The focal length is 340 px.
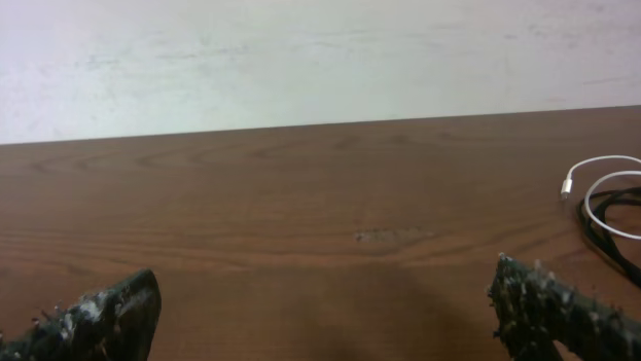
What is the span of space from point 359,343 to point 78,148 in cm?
61.6

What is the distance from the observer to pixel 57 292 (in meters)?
0.316

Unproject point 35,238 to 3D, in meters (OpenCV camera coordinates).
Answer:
(-0.340, 0.069, 0.390)

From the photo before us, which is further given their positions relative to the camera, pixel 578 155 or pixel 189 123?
pixel 189 123

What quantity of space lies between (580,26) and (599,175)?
26.3cm

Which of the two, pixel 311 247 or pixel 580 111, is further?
pixel 580 111

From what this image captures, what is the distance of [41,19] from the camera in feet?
1.702

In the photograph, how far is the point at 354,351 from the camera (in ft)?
0.816

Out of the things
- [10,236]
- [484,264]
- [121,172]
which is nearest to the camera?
[484,264]

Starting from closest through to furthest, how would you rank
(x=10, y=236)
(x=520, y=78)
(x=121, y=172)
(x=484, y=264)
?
(x=484, y=264) < (x=10, y=236) < (x=121, y=172) < (x=520, y=78)

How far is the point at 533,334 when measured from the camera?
0.260ft

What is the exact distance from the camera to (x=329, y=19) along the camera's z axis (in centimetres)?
50.8

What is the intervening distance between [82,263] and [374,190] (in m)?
0.336

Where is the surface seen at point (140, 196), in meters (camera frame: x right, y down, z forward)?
(-0.245, 0.022, 0.449)

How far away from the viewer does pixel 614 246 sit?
0.312m

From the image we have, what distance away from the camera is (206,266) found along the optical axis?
1.089ft

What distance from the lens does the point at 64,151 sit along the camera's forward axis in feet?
1.947

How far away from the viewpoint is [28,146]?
0.625m

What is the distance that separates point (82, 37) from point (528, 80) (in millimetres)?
739

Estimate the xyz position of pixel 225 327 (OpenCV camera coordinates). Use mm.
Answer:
(-78, 121, 273)

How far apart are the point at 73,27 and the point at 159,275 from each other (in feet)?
1.500

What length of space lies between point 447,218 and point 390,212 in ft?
0.201

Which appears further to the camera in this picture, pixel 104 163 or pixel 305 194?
pixel 104 163
